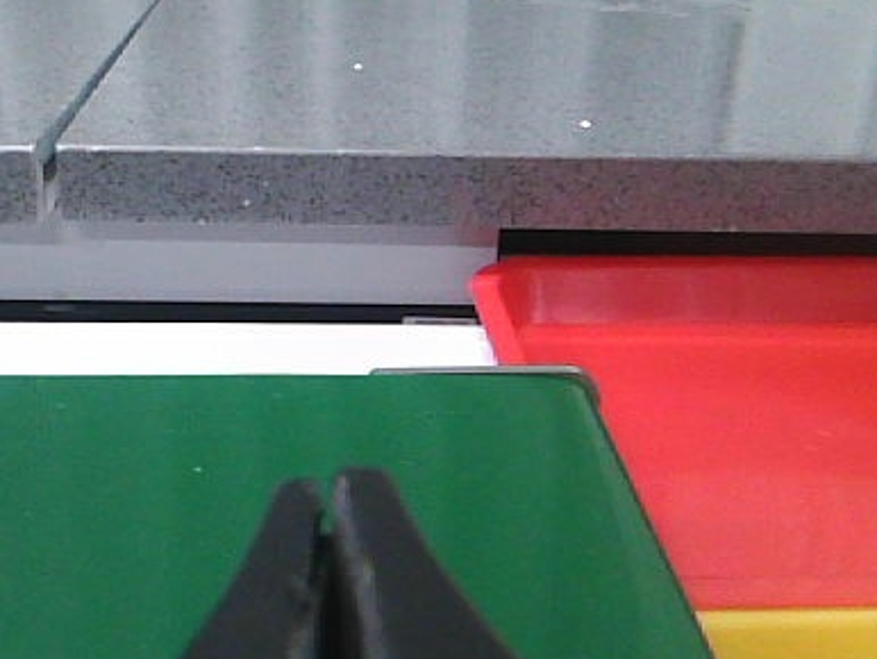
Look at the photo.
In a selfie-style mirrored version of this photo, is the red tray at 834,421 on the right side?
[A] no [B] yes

[A] no

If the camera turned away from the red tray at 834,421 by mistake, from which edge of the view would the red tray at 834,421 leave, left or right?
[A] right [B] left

[A] right

